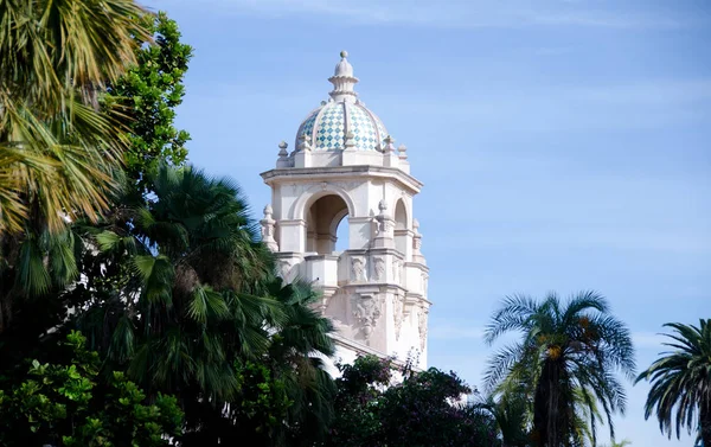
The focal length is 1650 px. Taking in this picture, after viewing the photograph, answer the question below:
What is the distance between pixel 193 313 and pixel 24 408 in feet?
11.0

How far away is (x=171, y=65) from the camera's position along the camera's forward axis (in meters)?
35.4

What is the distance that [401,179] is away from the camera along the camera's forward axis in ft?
187

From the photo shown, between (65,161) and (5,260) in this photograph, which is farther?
(5,260)

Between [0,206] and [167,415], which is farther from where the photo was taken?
[167,415]

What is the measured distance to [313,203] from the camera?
59094 mm

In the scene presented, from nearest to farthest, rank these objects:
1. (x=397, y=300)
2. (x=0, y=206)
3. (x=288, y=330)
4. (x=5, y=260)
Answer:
(x=0, y=206)
(x=5, y=260)
(x=288, y=330)
(x=397, y=300)

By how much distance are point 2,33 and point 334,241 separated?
4398 centimetres

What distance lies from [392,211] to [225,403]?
26691mm

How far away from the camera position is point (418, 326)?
188ft

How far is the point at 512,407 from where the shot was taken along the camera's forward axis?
35250mm

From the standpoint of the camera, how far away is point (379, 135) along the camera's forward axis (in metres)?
57.8

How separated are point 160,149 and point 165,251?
4.85m

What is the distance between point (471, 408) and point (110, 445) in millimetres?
10182

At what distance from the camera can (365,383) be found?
116ft

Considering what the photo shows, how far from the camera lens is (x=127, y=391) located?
27.6 m

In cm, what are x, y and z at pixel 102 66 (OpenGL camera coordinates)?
(-284, 175, -1847)

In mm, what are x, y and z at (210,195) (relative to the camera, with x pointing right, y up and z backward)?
(-2684, 526, -30453)

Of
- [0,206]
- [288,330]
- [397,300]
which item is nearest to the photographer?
[0,206]

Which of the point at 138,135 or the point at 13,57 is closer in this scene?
the point at 13,57

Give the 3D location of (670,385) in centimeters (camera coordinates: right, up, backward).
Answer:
(907, -468, -4747)

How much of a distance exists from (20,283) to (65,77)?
33.3 ft

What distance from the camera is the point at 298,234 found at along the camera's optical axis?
188 ft
